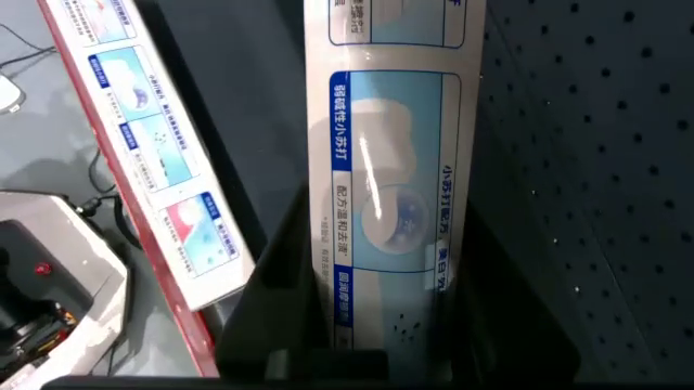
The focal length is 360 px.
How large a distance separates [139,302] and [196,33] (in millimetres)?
966

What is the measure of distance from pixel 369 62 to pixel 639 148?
0.27 meters

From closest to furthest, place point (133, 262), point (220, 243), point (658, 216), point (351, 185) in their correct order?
point (351, 185), point (220, 243), point (658, 216), point (133, 262)

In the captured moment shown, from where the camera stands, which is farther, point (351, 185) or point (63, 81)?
point (63, 81)

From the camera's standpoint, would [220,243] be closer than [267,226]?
Yes

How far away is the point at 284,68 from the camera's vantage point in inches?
11.63

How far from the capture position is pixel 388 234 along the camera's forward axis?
0.246ft

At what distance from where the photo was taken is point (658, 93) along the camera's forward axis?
228 millimetres

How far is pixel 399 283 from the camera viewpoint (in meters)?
0.08

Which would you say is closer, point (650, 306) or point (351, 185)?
point (351, 185)

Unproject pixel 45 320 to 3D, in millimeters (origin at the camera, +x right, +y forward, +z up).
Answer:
(-650, 795, -269)

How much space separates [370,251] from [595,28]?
0.901 feet

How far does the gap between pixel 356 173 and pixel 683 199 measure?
0.916 ft

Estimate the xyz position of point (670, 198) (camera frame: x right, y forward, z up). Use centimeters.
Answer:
(22.7, 24.1, 0.0)

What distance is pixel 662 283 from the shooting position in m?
0.26

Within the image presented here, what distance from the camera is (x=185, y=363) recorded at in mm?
1017

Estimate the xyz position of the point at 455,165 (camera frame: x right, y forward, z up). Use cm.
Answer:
(2.4, 7.4, 0.7)

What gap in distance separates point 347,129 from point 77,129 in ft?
4.05

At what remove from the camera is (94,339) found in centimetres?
78.5

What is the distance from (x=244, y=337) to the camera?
0.233 ft

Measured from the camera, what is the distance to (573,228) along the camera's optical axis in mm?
305

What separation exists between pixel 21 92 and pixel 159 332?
0.78 meters

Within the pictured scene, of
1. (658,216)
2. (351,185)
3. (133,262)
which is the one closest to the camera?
(351,185)
